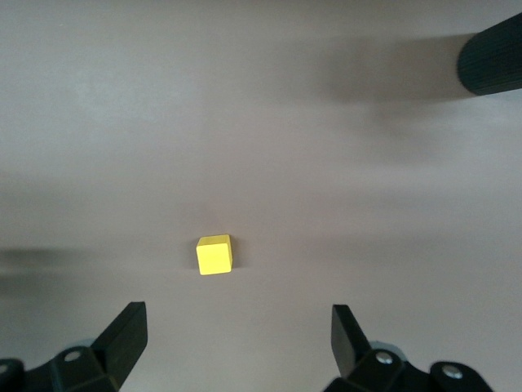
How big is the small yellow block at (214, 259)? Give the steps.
Actual size ≈ 6.2 cm
Opposite edges: (212, 236), (216, 273)
Apparent size = √((216 − 212)² + (273 − 236)²) = 37 px
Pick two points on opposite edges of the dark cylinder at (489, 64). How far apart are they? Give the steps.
Actual size ≈ 8.7 cm
Opposite edges: (489, 28), (489, 93)
Apparent size = 93 − 28 = 65 px
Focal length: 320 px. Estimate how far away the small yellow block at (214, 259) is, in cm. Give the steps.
Distance from the camera = focal length × actual size / apparent size = 320 × 6.2 / 37 = 53.6 cm
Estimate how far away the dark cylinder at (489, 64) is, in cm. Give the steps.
Distance from the camera = focal length × actual size / apparent size = 320 × 8.7 / 65 = 42.8 cm
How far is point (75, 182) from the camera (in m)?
0.524
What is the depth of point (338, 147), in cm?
51.7
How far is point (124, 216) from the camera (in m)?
0.537
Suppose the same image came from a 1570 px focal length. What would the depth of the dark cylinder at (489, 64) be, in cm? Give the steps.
Distance from the camera = focal length × actual size / apparent size = 1570 × 8.7 / 65 = 210.1 cm
